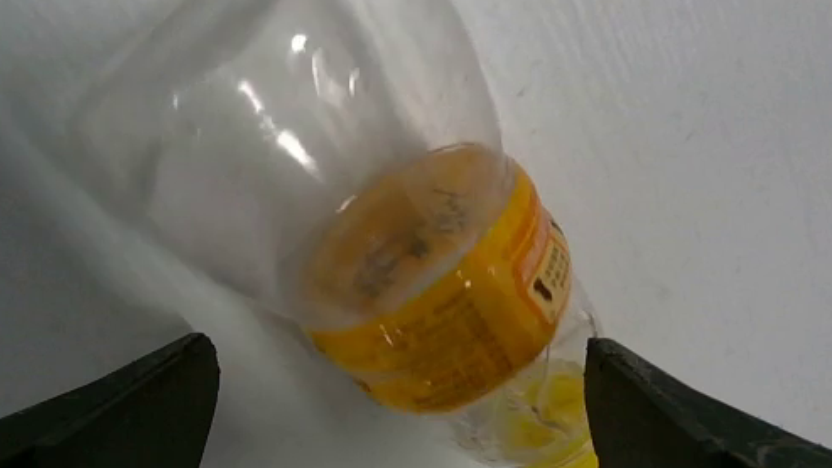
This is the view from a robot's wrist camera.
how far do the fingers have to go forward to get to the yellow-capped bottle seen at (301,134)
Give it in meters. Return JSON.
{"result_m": 0.035}
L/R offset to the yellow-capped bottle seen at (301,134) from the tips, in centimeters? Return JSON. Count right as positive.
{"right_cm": -2.1}
